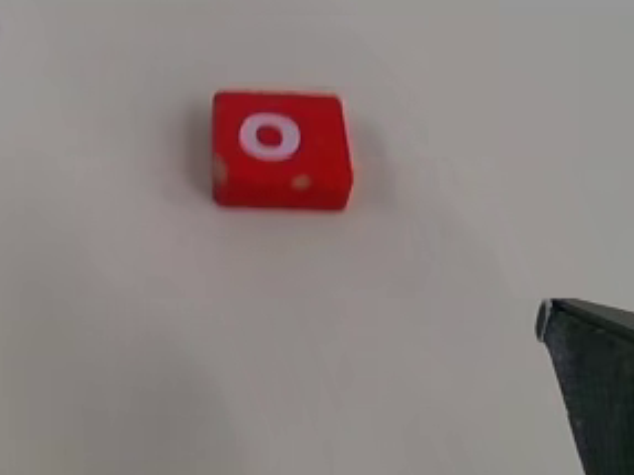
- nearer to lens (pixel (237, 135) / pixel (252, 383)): Pixel (252, 383).
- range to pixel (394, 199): 218 millimetres.
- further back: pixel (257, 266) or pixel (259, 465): Pixel (257, 266).
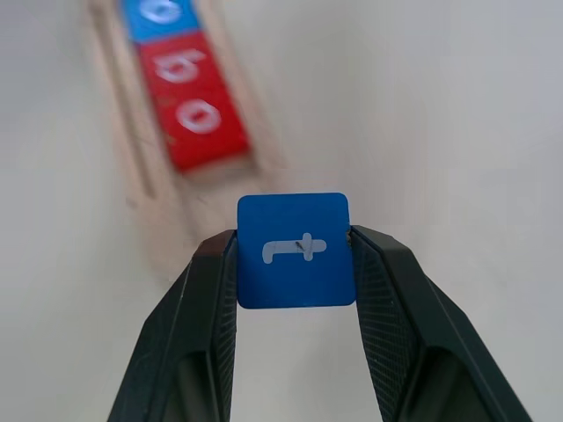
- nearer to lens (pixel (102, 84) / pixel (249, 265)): Pixel (249, 265).
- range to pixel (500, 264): 144 millimetres.
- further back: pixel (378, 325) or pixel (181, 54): Pixel (181, 54).
